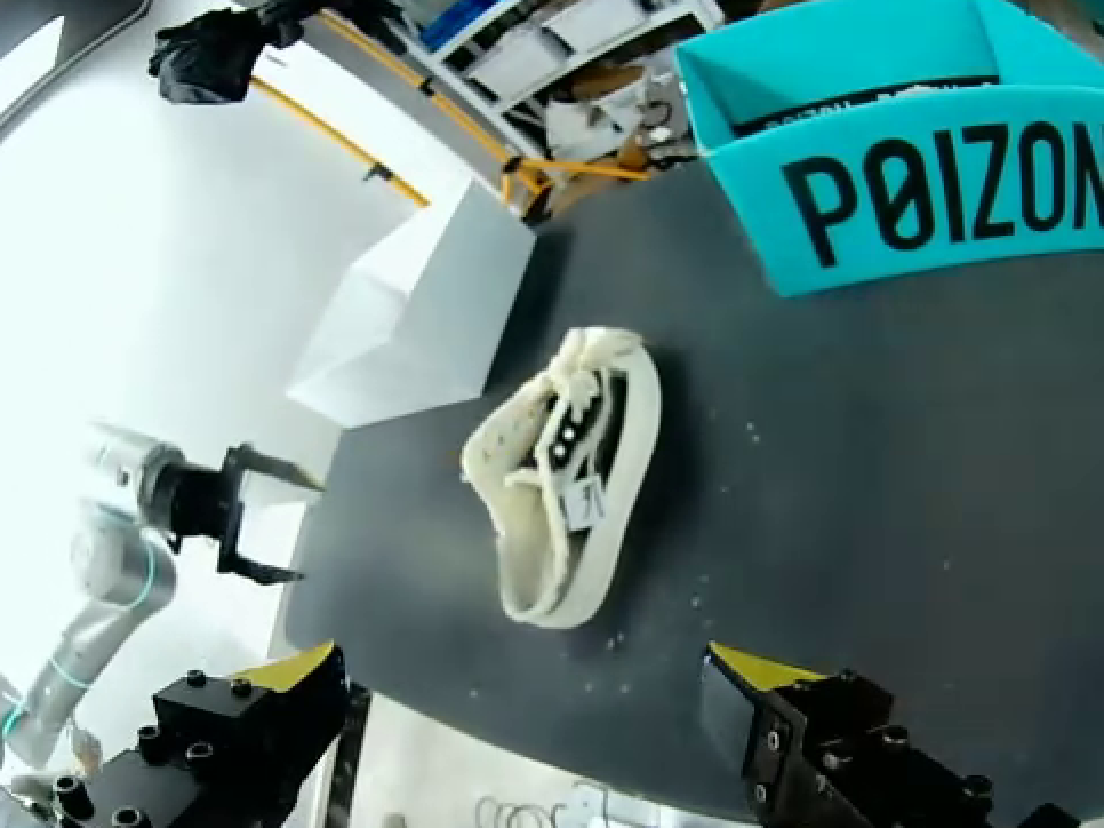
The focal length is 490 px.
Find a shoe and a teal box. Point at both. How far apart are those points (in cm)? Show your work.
Shoe: pixel (556, 463), depth ≈ 33.3 cm
Teal box: pixel (851, 181), depth ≈ 21.9 cm
Offset across the image ≈ 27.0 cm
Depth offset = 33.3 - 21.9 = 11.4 cm
Straight-line distance = √(offset across the image² + depth offset²) = √(27.0² + 11.4²) = 29.3 cm
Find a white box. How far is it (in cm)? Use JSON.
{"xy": [403, 341], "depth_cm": 50.7}
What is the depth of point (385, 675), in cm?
50.6
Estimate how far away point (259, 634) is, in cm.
123.9
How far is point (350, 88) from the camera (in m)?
1.544
